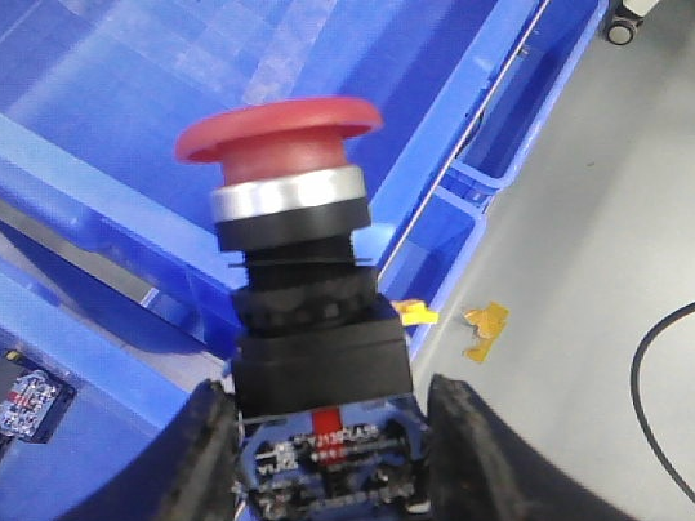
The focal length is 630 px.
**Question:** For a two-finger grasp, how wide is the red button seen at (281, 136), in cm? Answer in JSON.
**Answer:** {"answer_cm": 1.3}

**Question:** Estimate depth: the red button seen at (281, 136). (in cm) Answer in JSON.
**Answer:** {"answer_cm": 11.5}

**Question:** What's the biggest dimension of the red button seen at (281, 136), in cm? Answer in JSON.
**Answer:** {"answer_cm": 4.0}

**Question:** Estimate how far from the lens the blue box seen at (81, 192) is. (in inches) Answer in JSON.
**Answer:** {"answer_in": 9.7}

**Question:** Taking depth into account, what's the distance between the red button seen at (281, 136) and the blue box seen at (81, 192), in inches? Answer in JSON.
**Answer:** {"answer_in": 6.2}

